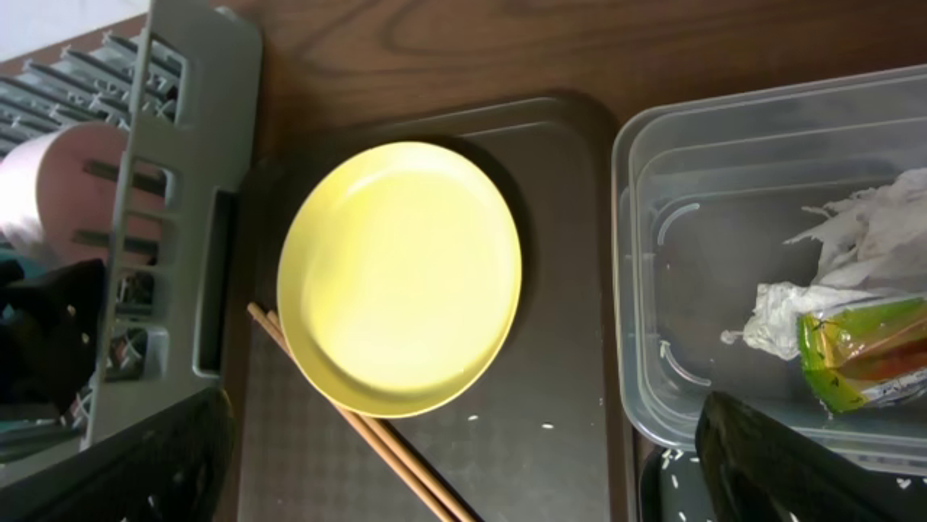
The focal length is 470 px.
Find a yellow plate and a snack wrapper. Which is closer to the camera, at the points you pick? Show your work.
Yellow plate: at (400, 273), depth ~ 33.2 cm
Snack wrapper: at (861, 338), depth ~ 21.1 cm
Comparison: 21.1 < 33.2
Closer to the camera: snack wrapper
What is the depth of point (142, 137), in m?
0.323
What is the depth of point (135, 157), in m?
0.318
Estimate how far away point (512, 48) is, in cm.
33.3
